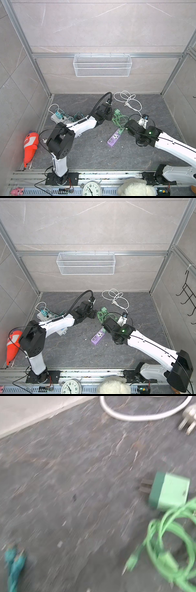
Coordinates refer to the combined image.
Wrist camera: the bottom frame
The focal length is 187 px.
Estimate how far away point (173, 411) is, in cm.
31.1
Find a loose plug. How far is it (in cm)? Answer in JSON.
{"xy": [170, 491], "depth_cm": 23.4}
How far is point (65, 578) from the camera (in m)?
0.231
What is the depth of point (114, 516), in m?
0.256
